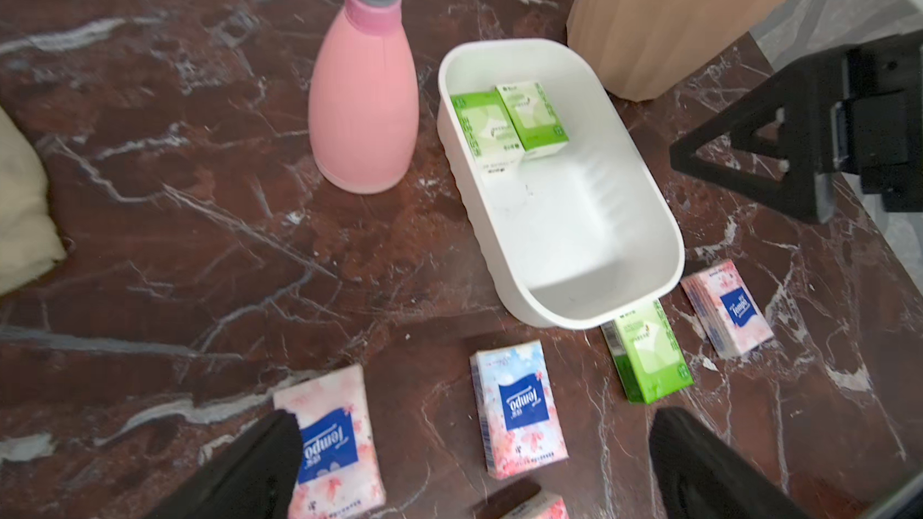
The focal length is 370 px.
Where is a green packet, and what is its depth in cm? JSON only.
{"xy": [643, 345], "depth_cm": 30.2}
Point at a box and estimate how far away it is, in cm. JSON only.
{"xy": [522, 434], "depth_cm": 24.8}
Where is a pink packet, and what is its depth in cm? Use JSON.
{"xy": [339, 489], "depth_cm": 20.8}
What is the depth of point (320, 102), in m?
0.25
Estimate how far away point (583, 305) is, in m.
0.32
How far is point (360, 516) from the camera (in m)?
0.23
